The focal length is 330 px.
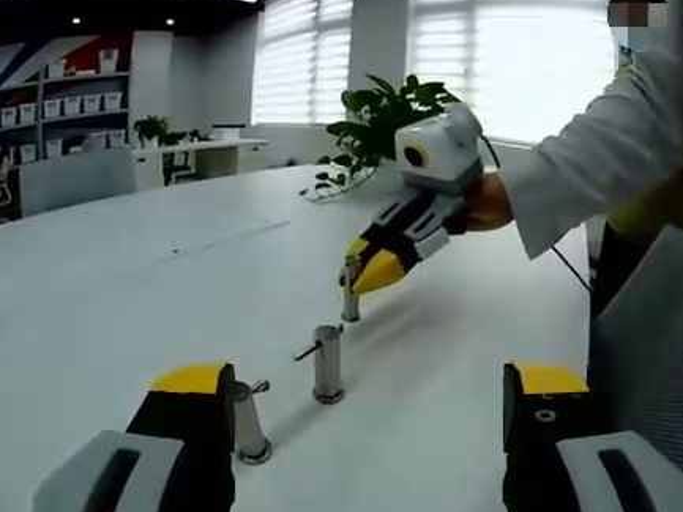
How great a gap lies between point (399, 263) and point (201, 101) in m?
5.63

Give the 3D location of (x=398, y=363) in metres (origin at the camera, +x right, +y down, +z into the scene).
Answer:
(0.052, 0.101, 0.298)

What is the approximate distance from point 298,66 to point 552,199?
369.6 centimetres

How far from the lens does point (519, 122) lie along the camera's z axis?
1.98 metres

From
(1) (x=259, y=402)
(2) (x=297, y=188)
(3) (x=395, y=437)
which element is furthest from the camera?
(2) (x=297, y=188)

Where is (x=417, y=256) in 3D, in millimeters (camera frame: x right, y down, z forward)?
(67, 0, 293)

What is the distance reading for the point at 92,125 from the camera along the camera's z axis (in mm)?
3470

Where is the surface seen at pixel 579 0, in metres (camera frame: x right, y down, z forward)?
(1.638, -1.729, 1.336)

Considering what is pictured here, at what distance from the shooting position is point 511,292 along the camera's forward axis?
417 mm

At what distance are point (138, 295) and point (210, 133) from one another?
11.928ft

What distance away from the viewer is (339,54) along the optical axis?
2.88 m

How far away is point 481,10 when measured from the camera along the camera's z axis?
6.077 feet

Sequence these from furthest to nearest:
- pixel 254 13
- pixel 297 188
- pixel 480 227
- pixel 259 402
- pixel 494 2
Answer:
pixel 254 13
pixel 494 2
pixel 297 188
pixel 480 227
pixel 259 402

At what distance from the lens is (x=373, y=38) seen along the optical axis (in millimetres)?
2531

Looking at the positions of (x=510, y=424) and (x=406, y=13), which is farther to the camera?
(x=406, y=13)

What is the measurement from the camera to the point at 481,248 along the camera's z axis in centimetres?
57.7

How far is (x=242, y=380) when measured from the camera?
0.27m

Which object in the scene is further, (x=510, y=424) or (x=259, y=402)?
(x=259, y=402)

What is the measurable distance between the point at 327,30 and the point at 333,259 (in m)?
3.34

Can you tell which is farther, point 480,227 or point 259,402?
point 480,227

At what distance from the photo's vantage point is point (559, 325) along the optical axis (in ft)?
1.10

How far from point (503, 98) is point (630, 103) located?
7.200 ft

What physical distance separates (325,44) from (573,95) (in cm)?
247.0
